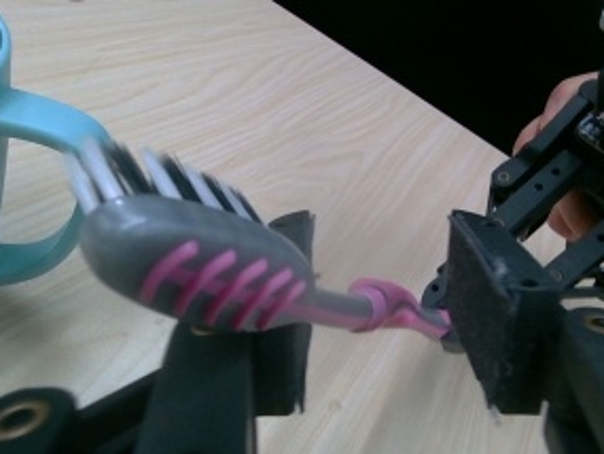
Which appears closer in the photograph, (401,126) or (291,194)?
(291,194)

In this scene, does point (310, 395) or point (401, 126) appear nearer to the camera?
point (310, 395)

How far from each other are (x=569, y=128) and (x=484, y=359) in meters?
0.15

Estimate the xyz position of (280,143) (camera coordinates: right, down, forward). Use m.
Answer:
(-0.015, -0.062, 0.344)

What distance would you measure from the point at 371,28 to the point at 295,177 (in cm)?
45.5

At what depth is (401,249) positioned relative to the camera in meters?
0.31

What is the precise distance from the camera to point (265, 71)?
423 millimetres

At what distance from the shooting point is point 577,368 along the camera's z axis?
6.3 cm

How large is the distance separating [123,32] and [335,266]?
260mm

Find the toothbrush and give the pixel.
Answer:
[206, 274]

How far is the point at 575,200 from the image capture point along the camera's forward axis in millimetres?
201

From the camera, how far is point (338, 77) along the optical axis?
47.9 centimetres

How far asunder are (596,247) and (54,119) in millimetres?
186

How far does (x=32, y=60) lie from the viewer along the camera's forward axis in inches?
11.98

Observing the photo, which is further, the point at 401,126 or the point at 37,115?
the point at 401,126

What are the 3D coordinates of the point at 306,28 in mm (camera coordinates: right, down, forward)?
(6, -237, 547)

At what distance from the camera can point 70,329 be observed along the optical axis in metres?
0.19

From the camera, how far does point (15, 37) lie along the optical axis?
31.5cm
